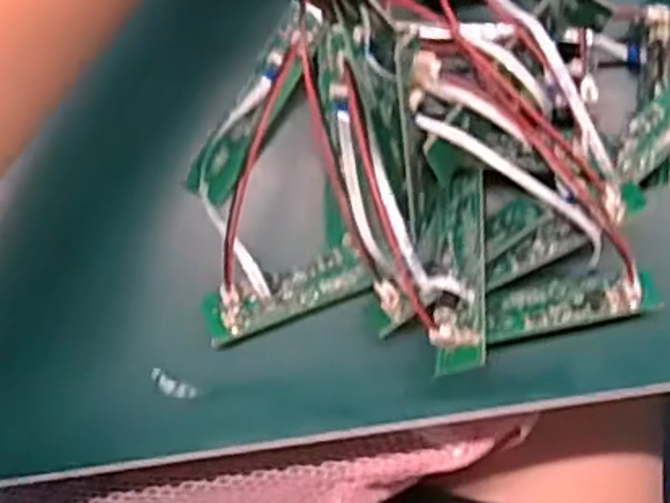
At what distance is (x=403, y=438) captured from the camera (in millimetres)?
401

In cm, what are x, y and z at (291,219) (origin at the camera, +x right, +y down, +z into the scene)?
(-1.8, -1.3, 41.7)

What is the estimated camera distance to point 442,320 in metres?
0.341

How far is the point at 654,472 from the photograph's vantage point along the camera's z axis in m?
0.499

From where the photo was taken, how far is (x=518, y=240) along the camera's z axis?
35.7cm

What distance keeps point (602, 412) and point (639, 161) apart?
17.9cm

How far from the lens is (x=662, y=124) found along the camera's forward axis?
14.04 inches

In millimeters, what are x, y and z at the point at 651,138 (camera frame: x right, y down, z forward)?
(127, -46, 358)

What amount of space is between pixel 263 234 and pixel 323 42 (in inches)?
3.59

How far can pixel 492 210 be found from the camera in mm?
373

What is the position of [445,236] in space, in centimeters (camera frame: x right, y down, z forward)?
(4.4, -0.6, 36.1)

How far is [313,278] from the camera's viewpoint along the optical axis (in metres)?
0.369

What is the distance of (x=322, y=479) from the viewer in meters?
0.403

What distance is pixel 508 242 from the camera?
1.176 feet

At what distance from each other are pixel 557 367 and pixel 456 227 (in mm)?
72
